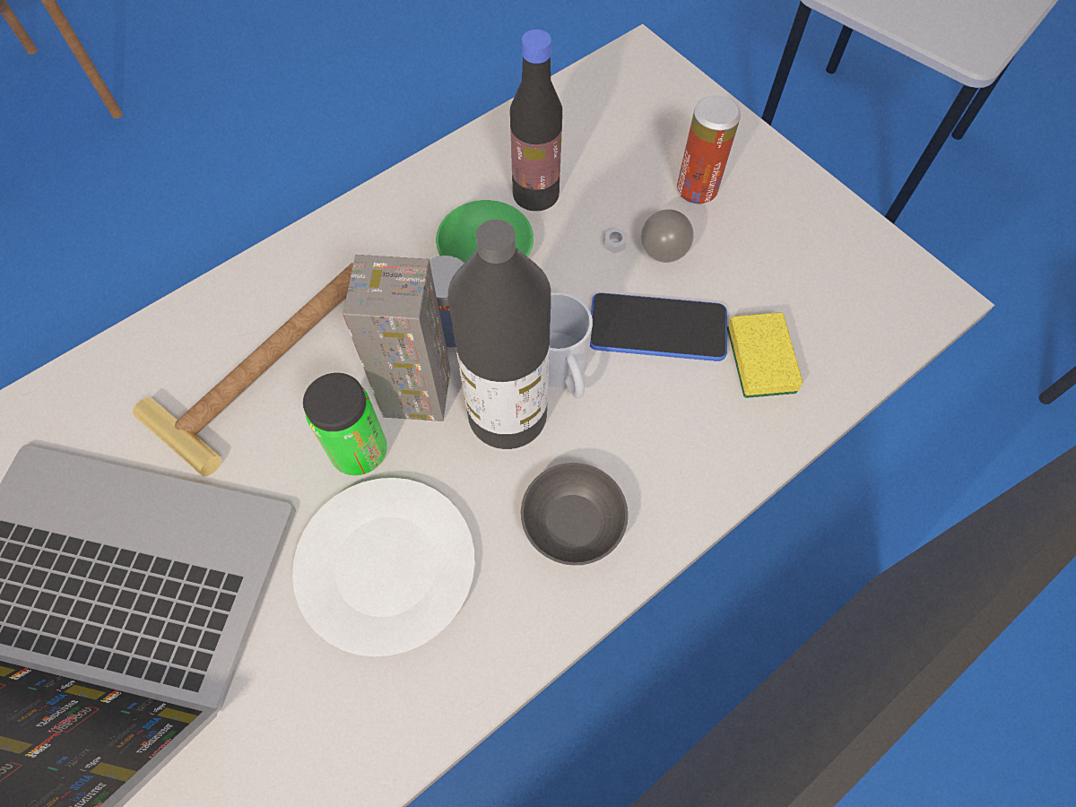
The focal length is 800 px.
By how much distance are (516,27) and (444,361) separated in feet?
5.772

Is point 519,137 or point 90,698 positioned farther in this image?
point 519,137

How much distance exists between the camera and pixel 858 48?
2249 millimetres

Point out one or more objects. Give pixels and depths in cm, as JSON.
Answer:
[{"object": "nut", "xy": [617, 236], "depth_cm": 98.8}, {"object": "can", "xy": [707, 149], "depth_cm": 92.9}]

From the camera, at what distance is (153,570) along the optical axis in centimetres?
79.2

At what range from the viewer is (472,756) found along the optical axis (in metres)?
1.430

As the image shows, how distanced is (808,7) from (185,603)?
5.433 ft

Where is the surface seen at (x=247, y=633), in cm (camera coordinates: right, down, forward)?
(-28.0, 22.1, 76.8)

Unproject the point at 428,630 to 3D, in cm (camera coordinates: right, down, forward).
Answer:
(-10.5, 21.8, 76.6)

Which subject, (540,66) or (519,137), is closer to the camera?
(540,66)

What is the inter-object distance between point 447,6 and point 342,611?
6.736 feet

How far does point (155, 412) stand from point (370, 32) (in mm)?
1770

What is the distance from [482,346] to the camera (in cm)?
67.5

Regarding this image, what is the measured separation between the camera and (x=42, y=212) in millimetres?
1974

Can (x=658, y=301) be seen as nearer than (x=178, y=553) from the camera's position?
No

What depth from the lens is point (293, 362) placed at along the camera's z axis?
0.913 meters

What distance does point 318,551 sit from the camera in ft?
2.636

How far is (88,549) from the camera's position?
80.1cm
